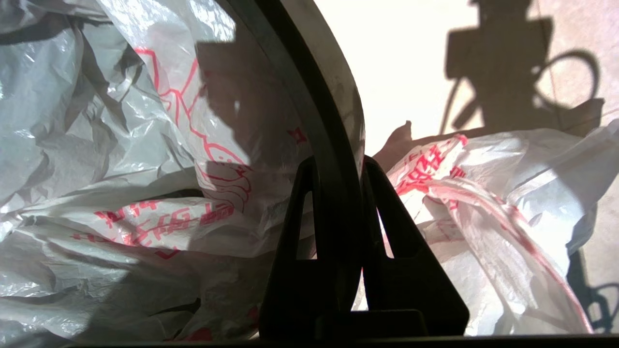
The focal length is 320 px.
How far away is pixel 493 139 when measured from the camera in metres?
0.369

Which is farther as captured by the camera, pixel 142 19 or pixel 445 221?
pixel 445 221

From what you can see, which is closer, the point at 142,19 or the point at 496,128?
the point at 142,19

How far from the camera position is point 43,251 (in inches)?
7.15

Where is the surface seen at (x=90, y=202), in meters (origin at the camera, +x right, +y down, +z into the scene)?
(-0.144, 0.017, 0.204)

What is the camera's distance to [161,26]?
0.432 feet

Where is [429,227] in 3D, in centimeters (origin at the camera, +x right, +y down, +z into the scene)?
(15.5, 6.7, 40.6)

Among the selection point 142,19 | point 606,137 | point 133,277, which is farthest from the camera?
point 606,137

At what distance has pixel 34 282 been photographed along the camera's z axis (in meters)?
0.178

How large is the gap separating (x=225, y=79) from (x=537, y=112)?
1.502 ft

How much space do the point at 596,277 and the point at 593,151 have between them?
0.317 m

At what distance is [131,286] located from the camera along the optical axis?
0.591ft

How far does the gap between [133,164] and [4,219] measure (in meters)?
0.077

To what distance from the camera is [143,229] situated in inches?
7.19

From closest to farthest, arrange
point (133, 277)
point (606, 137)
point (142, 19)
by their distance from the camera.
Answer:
point (142, 19)
point (133, 277)
point (606, 137)

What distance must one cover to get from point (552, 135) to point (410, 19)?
0.737 ft

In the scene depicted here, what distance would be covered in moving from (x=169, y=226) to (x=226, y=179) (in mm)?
52

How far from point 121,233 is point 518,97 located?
0.480m

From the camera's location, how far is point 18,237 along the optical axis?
0.183m

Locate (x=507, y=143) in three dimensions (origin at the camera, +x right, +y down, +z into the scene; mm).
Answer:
(226, -38, 356)

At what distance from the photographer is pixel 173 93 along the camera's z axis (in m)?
0.145

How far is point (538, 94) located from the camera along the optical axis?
1.380 ft

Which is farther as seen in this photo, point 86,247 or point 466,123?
point 466,123
